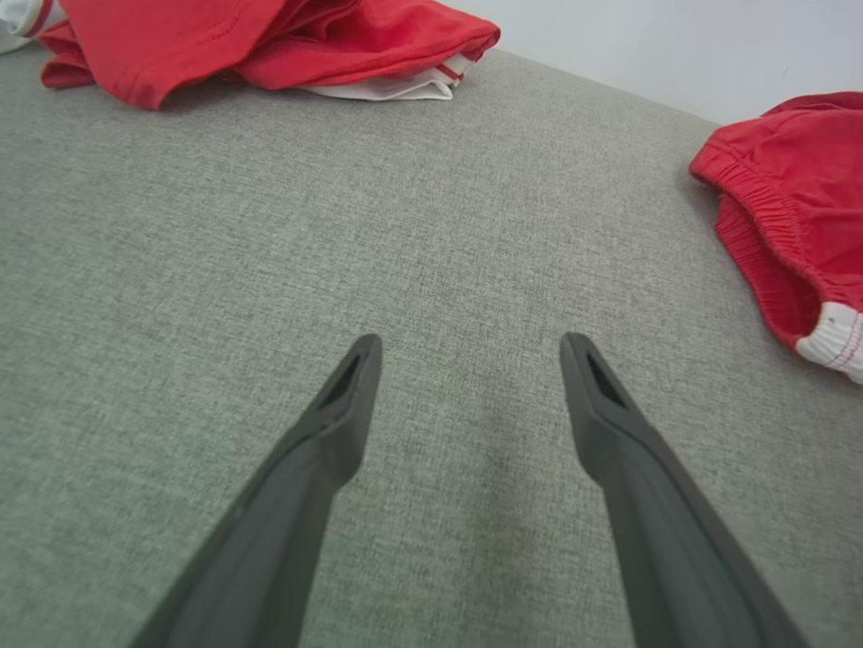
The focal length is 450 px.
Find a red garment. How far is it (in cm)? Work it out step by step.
Position in the image: (283, 37)
Endpoints: (49, 47), (489, 47)
Size in the image = 489 - 49 = 440 px
Real size: about 20.3 cm
Depth = focal length * real size / size in the image = 450 * 20.3 / 440 = 20.8 cm
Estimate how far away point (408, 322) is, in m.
0.145
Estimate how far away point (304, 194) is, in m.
0.169
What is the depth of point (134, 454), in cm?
11.0
